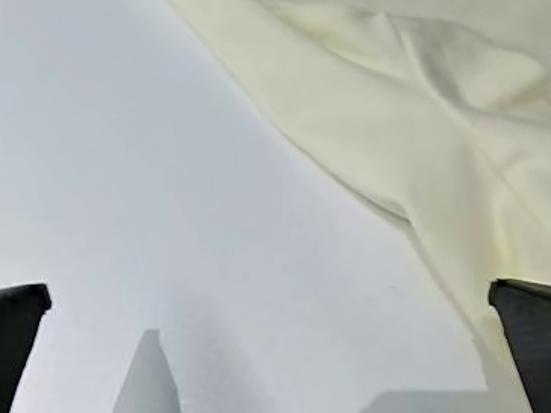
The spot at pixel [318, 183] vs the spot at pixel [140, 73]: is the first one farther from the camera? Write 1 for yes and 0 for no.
0
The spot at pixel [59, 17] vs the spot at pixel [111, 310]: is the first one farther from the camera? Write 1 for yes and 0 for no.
1
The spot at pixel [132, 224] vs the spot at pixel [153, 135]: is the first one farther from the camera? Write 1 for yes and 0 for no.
0
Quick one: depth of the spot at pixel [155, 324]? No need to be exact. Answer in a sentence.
The spot at pixel [155, 324] sits about 141 mm away.
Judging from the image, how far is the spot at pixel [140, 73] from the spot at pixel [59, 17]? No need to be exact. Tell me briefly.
Just about 54 mm.
